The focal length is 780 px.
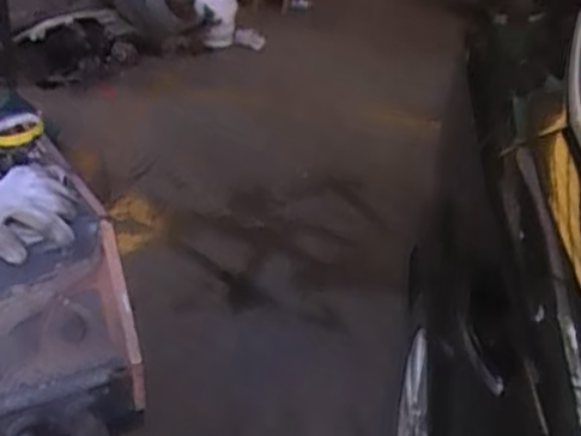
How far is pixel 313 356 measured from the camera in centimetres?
239.6

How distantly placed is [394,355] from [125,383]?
4.403 ft

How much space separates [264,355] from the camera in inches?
97.13

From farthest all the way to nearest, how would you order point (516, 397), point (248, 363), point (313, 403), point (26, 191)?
1. point (248, 363)
2. point (313, 403)
3. point (516, 397)
4. point (26, 191)

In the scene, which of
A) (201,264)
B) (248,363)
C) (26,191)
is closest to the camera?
(26,191)

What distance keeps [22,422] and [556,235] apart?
1169 mm

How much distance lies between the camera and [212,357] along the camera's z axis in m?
2.51

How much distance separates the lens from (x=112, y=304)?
43.85 inches

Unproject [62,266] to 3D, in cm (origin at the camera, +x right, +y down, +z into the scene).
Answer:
(-31.5, 6.7, 106.9)

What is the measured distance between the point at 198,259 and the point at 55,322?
6.166ft

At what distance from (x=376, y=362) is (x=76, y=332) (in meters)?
1.38

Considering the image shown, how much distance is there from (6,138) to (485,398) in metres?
1.11

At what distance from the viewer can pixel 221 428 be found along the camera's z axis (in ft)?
6.94

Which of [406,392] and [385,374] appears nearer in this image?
[406,392]

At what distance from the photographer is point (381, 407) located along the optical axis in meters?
2.11

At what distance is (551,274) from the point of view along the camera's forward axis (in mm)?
1859

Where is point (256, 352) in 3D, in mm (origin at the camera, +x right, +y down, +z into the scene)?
(-108, 433, 2488)

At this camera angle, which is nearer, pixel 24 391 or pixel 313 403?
pixel 24 391

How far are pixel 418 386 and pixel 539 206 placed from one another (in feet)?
1.53

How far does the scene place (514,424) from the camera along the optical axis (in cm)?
162.9

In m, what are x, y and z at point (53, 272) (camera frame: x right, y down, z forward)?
(-0.327, 0.075, 1.063)

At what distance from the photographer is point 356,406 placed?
7.032 feet

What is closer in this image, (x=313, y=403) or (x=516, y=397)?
(x=516, y=397)
